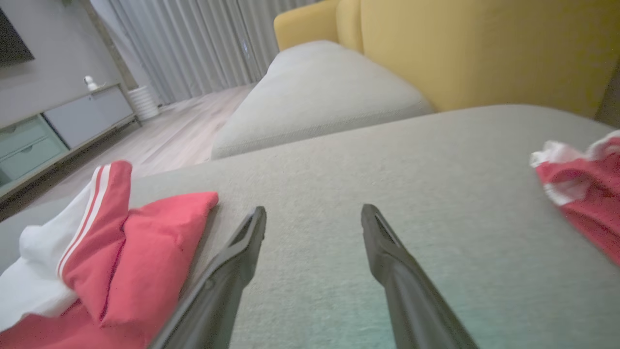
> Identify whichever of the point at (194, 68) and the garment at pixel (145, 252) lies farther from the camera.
The point at (194, 68) is the more distant one.
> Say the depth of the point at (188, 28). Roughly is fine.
293 cm from the camera.
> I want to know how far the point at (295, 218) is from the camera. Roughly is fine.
Approximately 22 cm.
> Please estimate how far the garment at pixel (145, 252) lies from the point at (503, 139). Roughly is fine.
About 37 cm.
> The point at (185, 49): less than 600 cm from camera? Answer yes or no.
Yes.
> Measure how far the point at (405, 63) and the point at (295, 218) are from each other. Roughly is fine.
Best guess: 74 cm.
